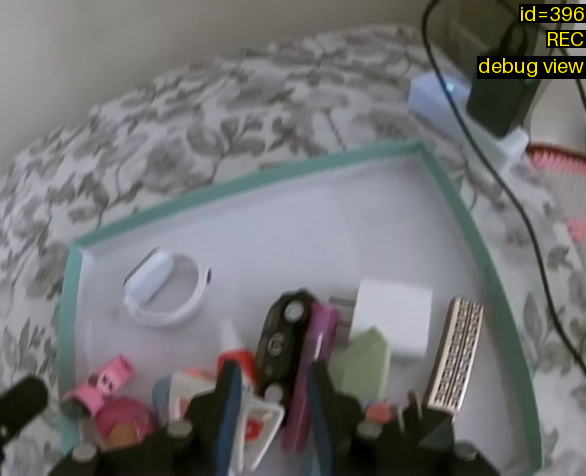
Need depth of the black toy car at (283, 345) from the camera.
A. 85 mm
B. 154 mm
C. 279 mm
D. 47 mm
B. 154 mm
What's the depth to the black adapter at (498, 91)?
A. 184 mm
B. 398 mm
A. 184 mm
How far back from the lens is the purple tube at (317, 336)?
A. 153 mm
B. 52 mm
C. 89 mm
A. 153 mm
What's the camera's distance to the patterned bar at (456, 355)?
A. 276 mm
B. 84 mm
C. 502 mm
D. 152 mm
D. 152 mm
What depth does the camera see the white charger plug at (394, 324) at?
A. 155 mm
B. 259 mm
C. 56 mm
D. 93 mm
A. 155 mm
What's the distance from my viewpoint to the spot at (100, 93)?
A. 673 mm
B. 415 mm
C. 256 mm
B. 415 mm
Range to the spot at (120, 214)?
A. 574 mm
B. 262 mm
B. 262 mm
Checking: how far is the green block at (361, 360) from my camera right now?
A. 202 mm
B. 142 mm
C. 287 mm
B. 142 mm
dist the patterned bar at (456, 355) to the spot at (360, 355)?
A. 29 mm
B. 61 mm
B. 61 mm
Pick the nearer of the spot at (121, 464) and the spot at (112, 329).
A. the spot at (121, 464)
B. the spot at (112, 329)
A. the spot at (121, 464)
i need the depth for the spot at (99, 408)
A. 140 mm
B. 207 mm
A. 140 mm
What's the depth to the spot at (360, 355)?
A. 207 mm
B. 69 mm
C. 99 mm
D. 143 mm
D. 143 mm
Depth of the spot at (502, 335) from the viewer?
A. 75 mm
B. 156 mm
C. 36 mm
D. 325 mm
B. 156 mm
